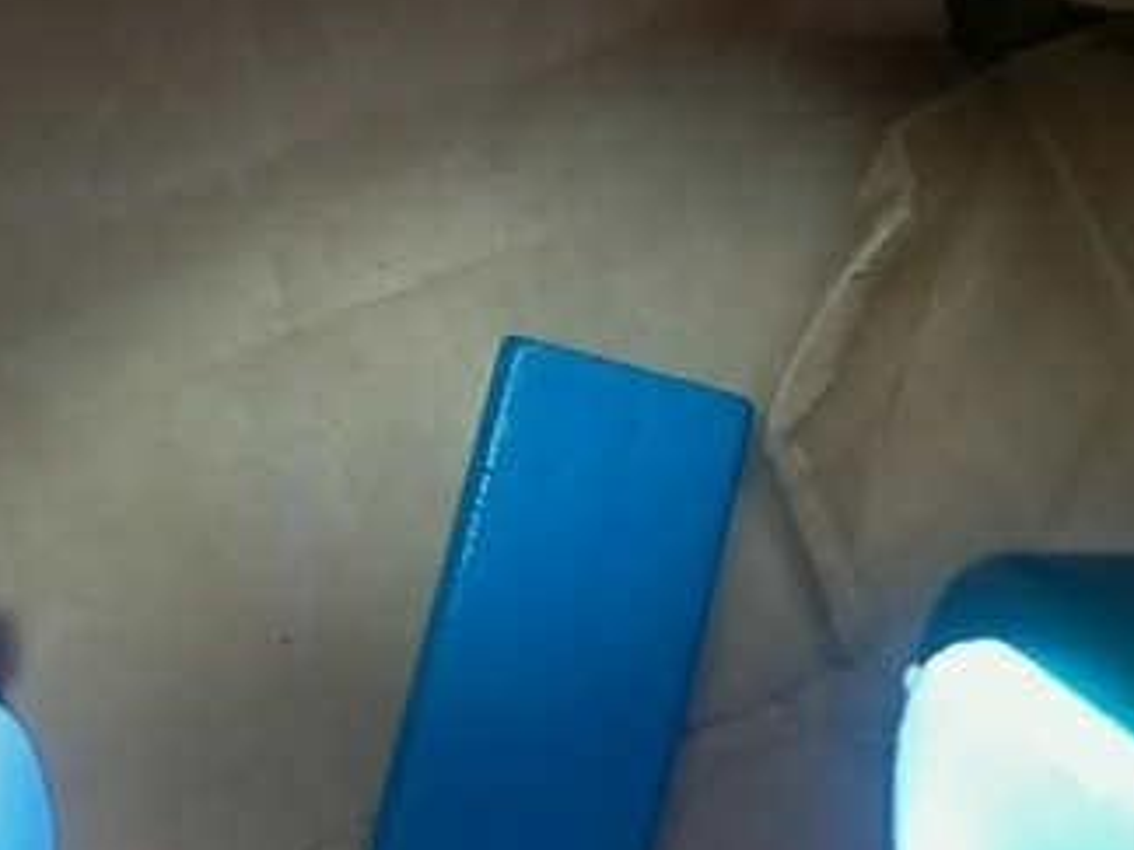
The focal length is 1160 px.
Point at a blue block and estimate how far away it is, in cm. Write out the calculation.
Pixel: (537, 750)
Edges: (434, 609), (695, 674)
Size in pixels = √((695 − 434)² + (674 − 609)²) = 269 px
Actual size ≈ 3.0 cm
Depth = focal length × actual size / size in pixels = 1160 × 3.0 / 269 = 12.9 cm
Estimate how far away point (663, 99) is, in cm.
14.6
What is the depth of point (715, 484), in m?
0.130
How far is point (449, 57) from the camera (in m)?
0.143
